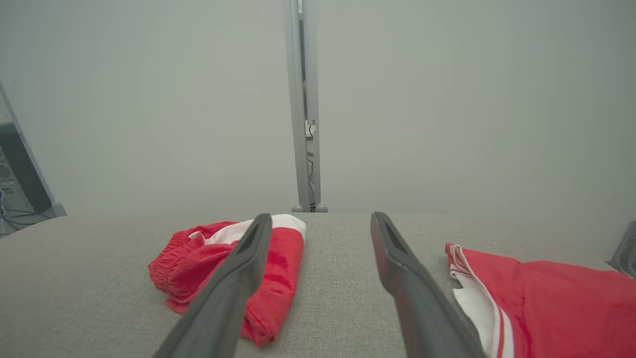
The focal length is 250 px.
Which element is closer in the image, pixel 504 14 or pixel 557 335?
pixel 557 335

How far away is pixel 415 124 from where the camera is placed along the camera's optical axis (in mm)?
658

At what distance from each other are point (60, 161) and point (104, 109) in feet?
1.02

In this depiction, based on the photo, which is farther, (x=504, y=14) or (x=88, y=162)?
(x=88, y=162)

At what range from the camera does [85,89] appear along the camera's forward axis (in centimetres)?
72.6

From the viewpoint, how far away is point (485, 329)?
8.14 inches

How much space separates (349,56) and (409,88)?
17.3cm

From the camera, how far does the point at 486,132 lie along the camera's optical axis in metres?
0.63

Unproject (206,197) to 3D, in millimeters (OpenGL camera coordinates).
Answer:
(-379, 6, -828)

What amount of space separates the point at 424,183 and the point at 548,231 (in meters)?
0.36

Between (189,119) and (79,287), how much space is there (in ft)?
1.84

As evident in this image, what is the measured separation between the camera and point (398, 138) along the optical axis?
0.68 m

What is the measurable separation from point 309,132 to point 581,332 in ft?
2.14

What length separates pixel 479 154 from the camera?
2.159 feet

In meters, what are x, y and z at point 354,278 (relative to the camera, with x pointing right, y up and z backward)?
(0.042, -0.094, -0.287)

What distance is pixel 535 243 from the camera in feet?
1.11

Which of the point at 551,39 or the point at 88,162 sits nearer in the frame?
the point at 551,39

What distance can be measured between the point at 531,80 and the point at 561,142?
0.18 meters

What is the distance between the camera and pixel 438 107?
0.63m

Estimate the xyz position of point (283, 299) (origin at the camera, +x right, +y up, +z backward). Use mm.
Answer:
(-32, -95, -231)

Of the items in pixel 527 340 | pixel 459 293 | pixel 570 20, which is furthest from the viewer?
pixel 570 20

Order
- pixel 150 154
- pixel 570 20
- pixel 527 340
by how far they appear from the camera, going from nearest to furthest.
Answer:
pixel 527 340
pixel 570 20
pixel 150 154

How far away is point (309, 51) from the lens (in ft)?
2.08
